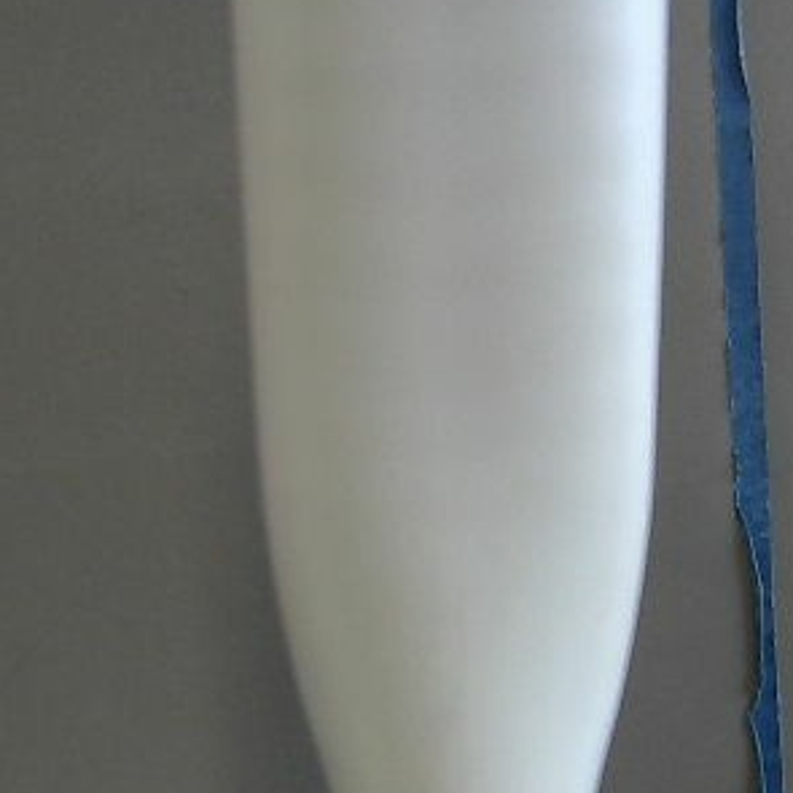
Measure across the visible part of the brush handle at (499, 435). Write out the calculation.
Physical size ≈ 3.7 cm
Endpoints: (259, 435), (651, 435)
Apparent size = 651 − 259 = 392 px
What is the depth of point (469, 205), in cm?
10.4
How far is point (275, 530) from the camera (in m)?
0.12
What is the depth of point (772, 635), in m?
0.38
